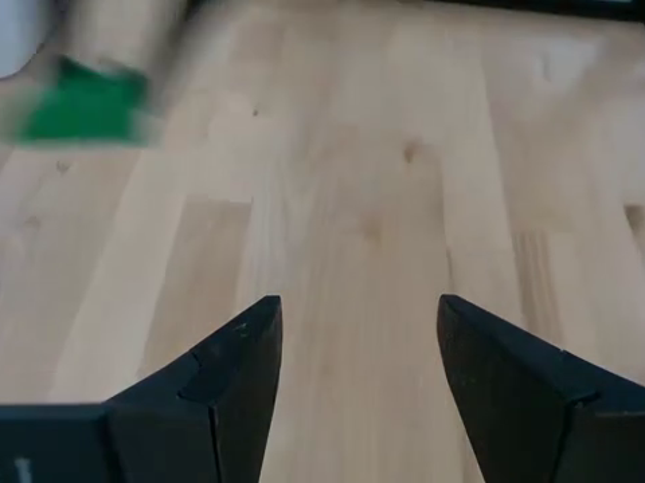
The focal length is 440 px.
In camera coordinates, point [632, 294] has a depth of 29.2 cm.
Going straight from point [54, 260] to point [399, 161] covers 25.3 cm.
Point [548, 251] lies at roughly 30.6 cm from the camera.
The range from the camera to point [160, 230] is 29.6 cm.
